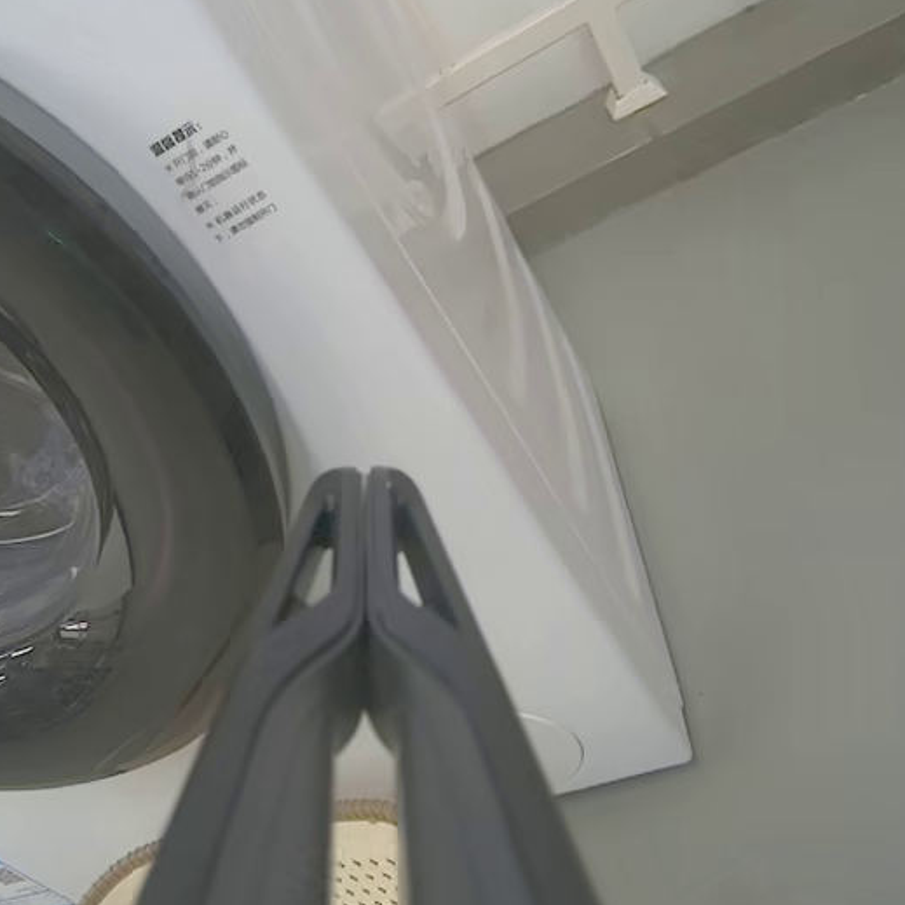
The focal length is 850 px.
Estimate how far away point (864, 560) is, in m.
0.559
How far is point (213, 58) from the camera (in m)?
0.293
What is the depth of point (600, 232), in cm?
106.3
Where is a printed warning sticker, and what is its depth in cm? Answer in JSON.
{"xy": [197, 152], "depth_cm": 31.1}
